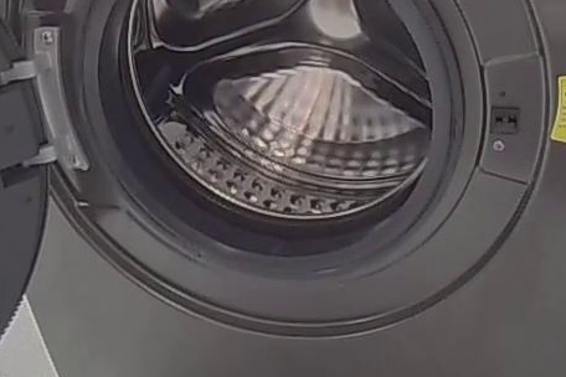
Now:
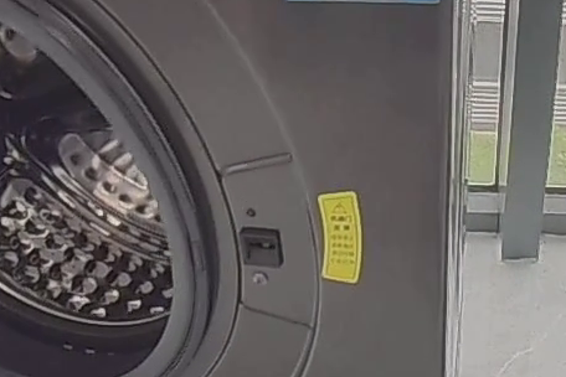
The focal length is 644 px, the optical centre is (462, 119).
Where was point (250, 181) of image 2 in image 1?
[505, 71]
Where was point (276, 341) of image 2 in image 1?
[500, 197]
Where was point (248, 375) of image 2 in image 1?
[471, 229]
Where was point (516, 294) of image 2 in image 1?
out of view
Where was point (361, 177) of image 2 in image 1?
out of view
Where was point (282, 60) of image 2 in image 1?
out of view
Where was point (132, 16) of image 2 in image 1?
out of view
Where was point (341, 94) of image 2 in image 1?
out of view
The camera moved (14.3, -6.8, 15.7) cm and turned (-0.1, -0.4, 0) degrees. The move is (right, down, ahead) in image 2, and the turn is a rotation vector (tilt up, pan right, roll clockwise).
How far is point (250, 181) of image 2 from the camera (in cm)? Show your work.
Match in image 1: (505, 71)
Lens distortion: too large to triangulate
Depth by eye ≈ 31.5 cm
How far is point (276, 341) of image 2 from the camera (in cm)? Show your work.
Match in image 1: (500, 197)
Lens distortion: too large to triangulate
Depth by eye ≈ 35.7 cm
